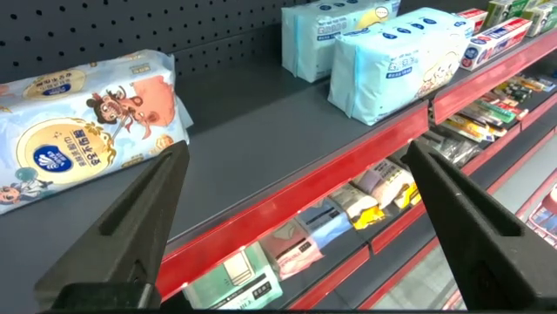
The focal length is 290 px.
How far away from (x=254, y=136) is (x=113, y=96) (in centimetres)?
17.2

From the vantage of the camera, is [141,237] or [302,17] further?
[302,17]

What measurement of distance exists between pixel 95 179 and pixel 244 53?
1.199ft

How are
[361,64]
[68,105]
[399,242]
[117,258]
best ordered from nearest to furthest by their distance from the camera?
[117,258] → [68,105] → [361,64] → [399,242]

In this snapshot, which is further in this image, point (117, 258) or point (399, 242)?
point (399, 242)

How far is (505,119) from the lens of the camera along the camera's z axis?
3.559 feet

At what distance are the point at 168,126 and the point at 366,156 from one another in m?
0.261

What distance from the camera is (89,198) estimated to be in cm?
31.8

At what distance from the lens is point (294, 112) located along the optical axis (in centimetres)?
43.4

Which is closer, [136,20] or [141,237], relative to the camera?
[141,237]

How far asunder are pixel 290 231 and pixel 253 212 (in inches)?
16.97

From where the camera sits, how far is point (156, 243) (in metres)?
0.096

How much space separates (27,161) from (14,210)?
0.231 feet

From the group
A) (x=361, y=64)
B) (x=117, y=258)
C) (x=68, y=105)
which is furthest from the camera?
(x=361, y=64)

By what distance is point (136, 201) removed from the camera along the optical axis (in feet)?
0.310

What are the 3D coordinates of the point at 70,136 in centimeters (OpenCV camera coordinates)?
(-21.1, -2.6, 28.9)

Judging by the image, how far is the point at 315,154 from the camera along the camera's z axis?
358 mm

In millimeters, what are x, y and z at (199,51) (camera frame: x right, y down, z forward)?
(-142, -201, 518)

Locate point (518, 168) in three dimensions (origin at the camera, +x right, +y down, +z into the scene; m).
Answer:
(1.206, 0.034, 1.425)

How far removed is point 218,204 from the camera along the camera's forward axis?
304 mm

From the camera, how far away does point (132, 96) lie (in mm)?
302

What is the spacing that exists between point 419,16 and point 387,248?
0.941m

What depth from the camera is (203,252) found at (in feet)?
0.943
